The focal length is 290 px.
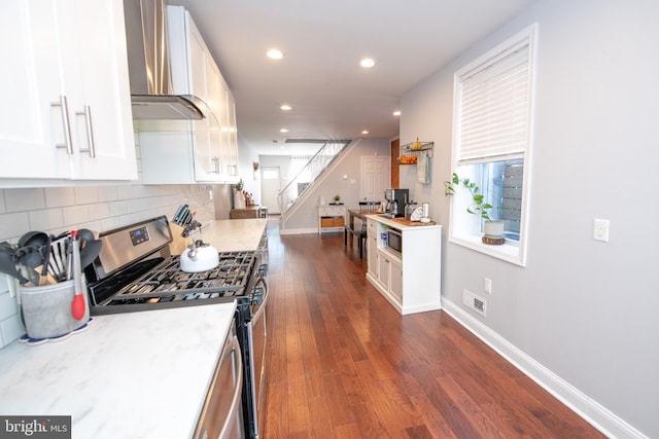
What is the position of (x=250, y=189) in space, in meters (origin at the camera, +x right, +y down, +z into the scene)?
(-2.75, -1.04, 10.27)

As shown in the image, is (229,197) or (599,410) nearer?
(599,410)

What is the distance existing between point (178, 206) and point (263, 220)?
153cm

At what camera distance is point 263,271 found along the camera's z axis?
2168 millimetres

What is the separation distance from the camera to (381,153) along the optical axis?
788 cm

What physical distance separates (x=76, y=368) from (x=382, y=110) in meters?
4.70

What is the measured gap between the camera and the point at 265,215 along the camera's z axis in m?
7.55

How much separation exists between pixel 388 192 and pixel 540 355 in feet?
8.37

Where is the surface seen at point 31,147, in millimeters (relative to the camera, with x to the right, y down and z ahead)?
(-629, -152, 620)

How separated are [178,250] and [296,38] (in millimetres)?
1864

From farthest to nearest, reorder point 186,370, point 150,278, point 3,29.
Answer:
1. point 150,278
2. point 186,370
3. point 3,29

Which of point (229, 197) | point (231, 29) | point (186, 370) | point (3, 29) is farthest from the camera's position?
point (229, 197)

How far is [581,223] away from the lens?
68.2 inches

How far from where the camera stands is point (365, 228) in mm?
6008

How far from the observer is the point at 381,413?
1769 millimetres

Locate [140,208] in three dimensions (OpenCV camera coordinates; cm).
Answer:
(-115, -7, 179)

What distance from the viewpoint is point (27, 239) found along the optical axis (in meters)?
0.93

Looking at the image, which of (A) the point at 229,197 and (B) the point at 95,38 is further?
(A) the point at 229,197

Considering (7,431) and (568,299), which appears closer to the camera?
(7,431)

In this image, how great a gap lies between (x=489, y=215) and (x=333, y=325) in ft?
6.00

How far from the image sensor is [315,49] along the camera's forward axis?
100 inches

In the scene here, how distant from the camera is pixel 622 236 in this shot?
1526mm

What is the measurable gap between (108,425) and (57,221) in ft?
2.98
